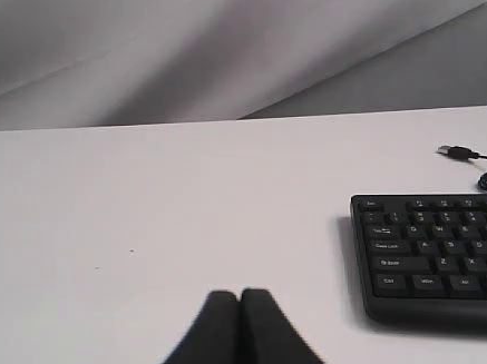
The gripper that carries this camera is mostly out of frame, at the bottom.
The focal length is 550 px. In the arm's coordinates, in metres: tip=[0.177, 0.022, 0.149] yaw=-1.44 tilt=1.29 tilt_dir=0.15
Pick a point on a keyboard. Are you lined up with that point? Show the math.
Keyboard: pixel (476, 257)
Spot straight below the gripper: below the image
Offset right in the image ≈ 0.154 m
Offset up in the image ≈ 0.206 m
Image right, in the arm's axes = (cos(yaw), sin(yaw)) = (cos(-1.44), sin(-1.44)) = (0.130, -0.991)
Image up, in the arm's axes = (-sin(yaw), cos(yaw)) = (0.991, 0.130)
Move = offset right * image right + offset up * image up = 0.154 * (0.130, -0.991) + 0.206 * (0.991, 0.130) = (0.224, -0.126) m
Goal = tip + move = (0.177, 0.022) + (0.224, -0.126) = (0.401, -0.104) m
Length of the move = sqrt(0.224^2 + (-0.126)^2) = 0.257 m
Lined up (within 0.02 m)? 0.257 >= 0.02, so no
